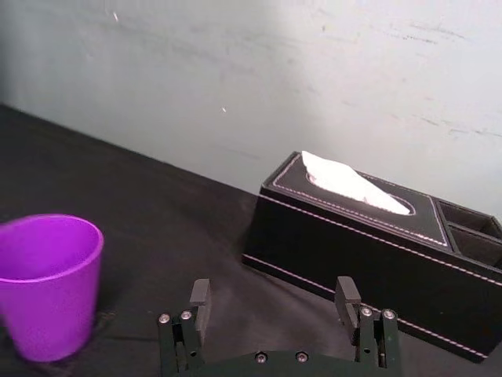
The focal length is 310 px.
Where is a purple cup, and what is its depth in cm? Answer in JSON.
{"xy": [49, 283], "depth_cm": 16.4}
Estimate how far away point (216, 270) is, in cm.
31.2
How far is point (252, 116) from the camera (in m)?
0.695
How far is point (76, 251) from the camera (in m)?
0.225
